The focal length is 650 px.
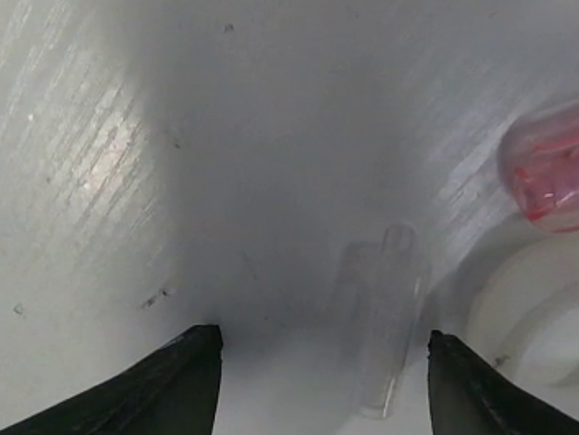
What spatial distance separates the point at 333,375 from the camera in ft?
0.51

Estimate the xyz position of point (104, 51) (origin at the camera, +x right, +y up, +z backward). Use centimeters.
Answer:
(-3.4, 3.0, -12.4)

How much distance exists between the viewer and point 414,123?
0.422 feet

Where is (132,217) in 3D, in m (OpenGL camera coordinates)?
(-0.033, 0.000, -0.138)

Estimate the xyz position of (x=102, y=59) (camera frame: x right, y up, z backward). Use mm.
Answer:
(-34, 29, -125)

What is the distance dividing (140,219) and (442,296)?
6.9 centimetres

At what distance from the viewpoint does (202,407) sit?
0.438ft

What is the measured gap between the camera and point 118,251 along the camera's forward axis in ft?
0.46

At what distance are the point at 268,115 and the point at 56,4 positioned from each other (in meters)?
0.04

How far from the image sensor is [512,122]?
5.04 inches

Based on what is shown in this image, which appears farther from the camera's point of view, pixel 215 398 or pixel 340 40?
pixel 215 398

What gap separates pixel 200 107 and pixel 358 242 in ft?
0.14

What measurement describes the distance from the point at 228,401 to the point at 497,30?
10.4cm

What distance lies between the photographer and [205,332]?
0.14 meters

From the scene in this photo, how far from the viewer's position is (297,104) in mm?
127

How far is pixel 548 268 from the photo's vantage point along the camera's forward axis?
130 mm

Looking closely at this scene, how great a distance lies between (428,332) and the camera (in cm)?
14.9

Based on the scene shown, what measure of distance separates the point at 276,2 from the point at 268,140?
0.03 m

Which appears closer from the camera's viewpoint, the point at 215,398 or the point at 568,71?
the point at 568,71

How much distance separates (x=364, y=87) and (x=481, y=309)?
2.17 inches

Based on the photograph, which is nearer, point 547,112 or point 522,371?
point 547,112
